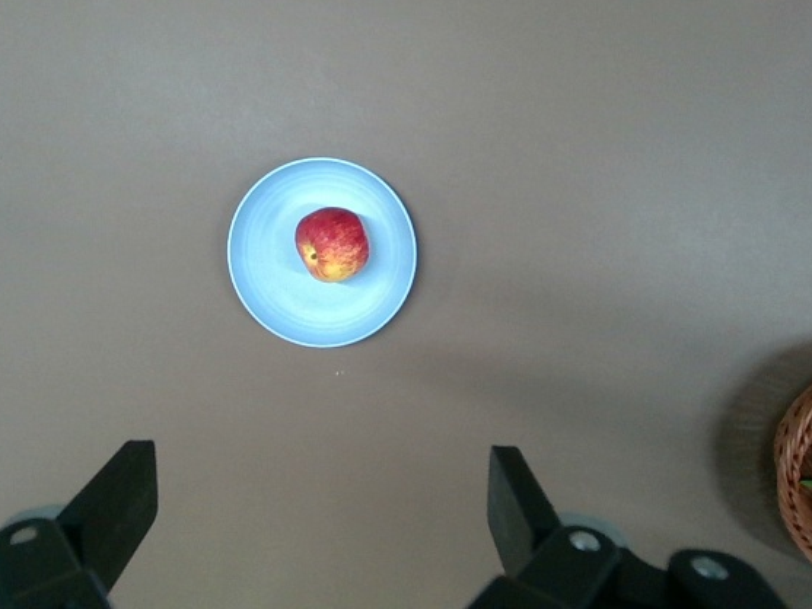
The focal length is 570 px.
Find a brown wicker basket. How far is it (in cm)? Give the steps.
Position in the image: (799, 427)
Edges: (797, 398), (797, 545)
Size in the image = 545 - 398 = 147 px
Actual size ≈ 14.1 cm
Distance = focal length · actual size / size in the image = 570 · 14.1 / 147 = 54.7 cm
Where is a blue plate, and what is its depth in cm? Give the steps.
Position in the image: (306, 311)
Edges: (322, 158), (322, 347)
Size in the image = 347 - 158 = 189 px
Actual size ≈ 20.0 cm
Distance = focal length · actual size / size in the image = 570 · 20.0 / 189 = 60.3 cm
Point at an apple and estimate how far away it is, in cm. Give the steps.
Position in the image: (333, 248)
Edges: (316, 210), (349, 275)
Size in the image = √((349 - 316)² + (275 - 210)²) = 73 px
Actual size ≈ 7.0 cm
Distance = focal length · actual size / size in the image = 570 · 7.0 / 73 = 54.7 cm
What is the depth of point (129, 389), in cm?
65.6
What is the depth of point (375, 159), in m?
0.599
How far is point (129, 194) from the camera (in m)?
0.628
